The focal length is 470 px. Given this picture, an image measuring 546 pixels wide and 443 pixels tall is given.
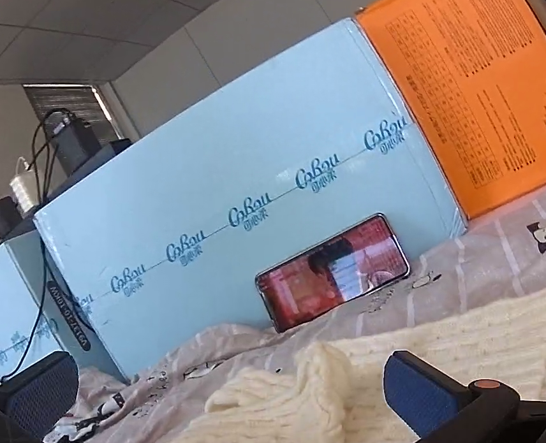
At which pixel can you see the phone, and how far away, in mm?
(333, 280), 507 mm

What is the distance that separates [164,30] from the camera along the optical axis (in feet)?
13.397

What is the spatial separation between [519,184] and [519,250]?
0.224 metres

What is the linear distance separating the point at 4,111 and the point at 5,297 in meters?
3.089

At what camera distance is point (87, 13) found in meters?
3.045

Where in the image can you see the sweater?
[372,378]

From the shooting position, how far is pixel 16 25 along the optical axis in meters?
2.613

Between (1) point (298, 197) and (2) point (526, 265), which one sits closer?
(2) point (526, 265)

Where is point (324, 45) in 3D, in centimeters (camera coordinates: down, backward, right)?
(-19.4, -50.2, 6.0)

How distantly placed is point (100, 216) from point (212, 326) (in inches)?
7.54

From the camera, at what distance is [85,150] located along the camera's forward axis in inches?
24.61

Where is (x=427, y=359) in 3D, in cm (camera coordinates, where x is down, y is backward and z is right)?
(7.6, -24.9, 8.7)

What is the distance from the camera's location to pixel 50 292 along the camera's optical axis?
2.062 ft

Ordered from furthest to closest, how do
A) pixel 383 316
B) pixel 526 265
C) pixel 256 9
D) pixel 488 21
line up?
pixel 256 9 > pixel 488 21 > pixel 383 316 > pixel 526 265

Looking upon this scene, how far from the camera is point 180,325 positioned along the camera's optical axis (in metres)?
0.560

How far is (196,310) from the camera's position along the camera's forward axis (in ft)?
1.819

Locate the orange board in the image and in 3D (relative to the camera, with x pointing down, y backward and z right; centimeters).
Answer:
(480, 85), at (-15.9, -50.7, 24.5)

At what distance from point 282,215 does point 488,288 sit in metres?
0.261

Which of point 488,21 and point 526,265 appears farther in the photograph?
point 488,21

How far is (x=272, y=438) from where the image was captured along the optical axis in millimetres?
252
